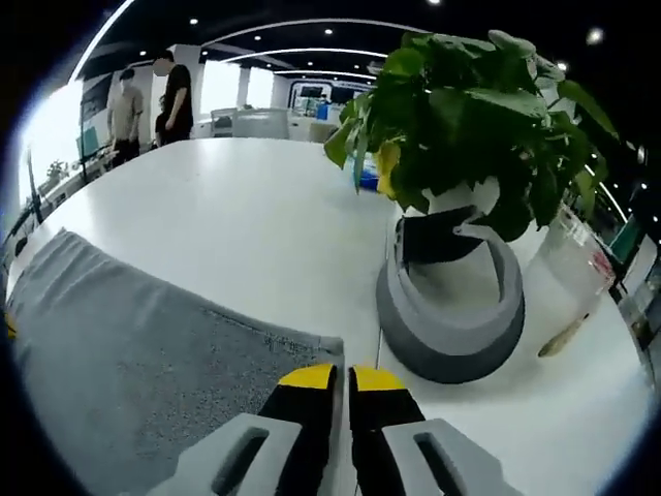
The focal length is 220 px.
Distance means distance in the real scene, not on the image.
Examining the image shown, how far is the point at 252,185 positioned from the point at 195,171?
22.5 cm

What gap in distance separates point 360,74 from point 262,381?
648.2 centimetres

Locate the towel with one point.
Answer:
(134, 351)

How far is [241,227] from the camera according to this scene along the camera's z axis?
0.842 feet

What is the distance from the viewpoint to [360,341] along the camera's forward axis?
160mm

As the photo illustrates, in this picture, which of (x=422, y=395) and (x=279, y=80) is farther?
(x=279, y=80)

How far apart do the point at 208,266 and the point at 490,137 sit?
0.27 metres

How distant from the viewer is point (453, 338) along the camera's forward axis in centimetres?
10.8

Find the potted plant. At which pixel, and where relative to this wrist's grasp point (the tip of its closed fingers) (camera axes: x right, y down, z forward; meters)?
[465,124], offset (0.072, -0.145, -0.024)

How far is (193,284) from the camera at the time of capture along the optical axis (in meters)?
0.17

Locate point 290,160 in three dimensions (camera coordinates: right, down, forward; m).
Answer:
(-0.130, -0.277, 0.543)

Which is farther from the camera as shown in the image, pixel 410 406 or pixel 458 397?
pixel 458 397

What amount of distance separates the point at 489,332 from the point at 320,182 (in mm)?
403

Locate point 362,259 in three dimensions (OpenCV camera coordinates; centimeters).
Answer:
(2.6, -0.2, 24.0)

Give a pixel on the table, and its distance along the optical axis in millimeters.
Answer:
(258,218), 280 millimeters

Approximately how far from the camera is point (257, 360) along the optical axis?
0.437ft

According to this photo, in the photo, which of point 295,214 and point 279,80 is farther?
point 279,80

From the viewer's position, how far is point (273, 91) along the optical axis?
178.96 inches

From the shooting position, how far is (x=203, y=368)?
11.7cm

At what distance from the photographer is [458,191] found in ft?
0.62
